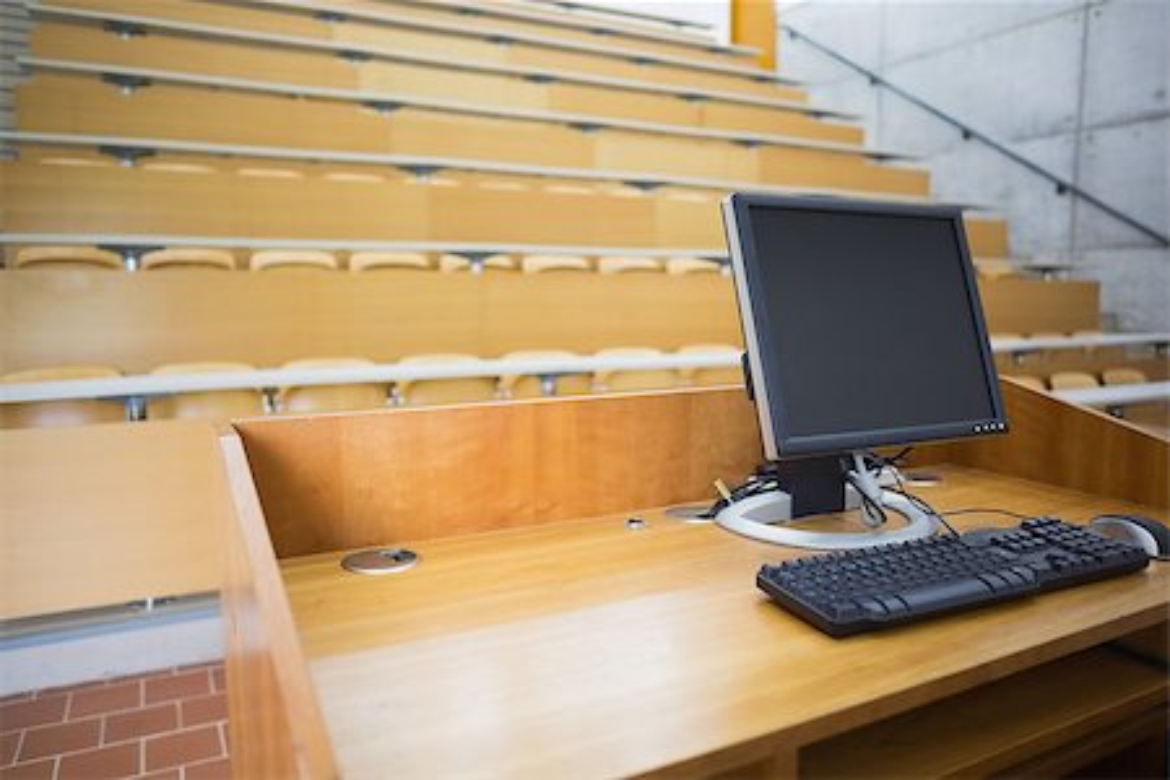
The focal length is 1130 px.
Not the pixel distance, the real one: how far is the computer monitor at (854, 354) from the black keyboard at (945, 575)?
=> 0.32 m
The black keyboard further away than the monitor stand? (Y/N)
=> N
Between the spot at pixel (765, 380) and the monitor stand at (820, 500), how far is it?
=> 0.25 m
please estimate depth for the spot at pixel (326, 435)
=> 1.39 m
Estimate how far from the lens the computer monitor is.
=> 1.43 m
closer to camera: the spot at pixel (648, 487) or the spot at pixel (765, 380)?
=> the spot at pixel (765, 380)
